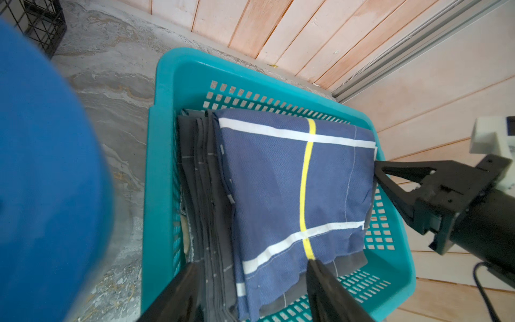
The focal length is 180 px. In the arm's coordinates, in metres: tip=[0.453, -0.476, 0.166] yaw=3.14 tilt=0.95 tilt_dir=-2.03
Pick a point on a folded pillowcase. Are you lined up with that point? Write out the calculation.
Folded pillowcase: at (273, 189)
Spot straight below the gripper: (215, 255)
Offset right in the picture ≈ 0.051 m
Offset up in the picture ≈ 0.053 m
Picture right, in the arm's axes = (cos(yaw), sin(yaw)) = (cos(3.14), sin(3.14)) = (-1.000, 0.002)
Picture up, in the arm's axes = (-sin(yaw), cos(yaw)) = (-0.002, -1.000)
Move = offset right × picture right + offset up × picture up = 0.051 × (-1.000, 0.002) + 0.053 × (-0.002, -1.000) = (-0.051, -0.053) m
Target = tip + move = (0.453, -0.476) + (-0.051, -0.053) = (0.402, -0.529) m
Length of the move = √((-0.051)² + (-0.053)²) = 0.074 m
Lined up (within 0.02 m)? 0.074 ≥ 0.02, so no
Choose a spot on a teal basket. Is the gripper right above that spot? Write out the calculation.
Teal basket: at (156, 167)
Spot straight below the gripper: (215, 255)
Offset right in the picture ≈ -0.051 m
Offset up in the picture ≈ 0.056 m
Picture right, in the arm's axes = (cos(yaw), sin(yaw)) = (cos(3.14), sin(3.14)) = (-1.000, 0.002)
Picture up, in the arm's axes = (-sin(yaw), cos(yaw)) = (-0.002, -1.000)
Move = offset right × picture right + offset up × picture up = -0.051 × (-1.000, 0.002) + 0.056 × (-0.002, -1.000) = (0.051, -0.056) m
Target = tip + move = (0.453, -0.476) + (0.051, -0.056) = (0.504, -0.532) m
Length of the move = √(0.051² + (-0.056)²) = 0.076 m
Lined up (within 0.02 m)? 0.076 ≥ 0.02, so no
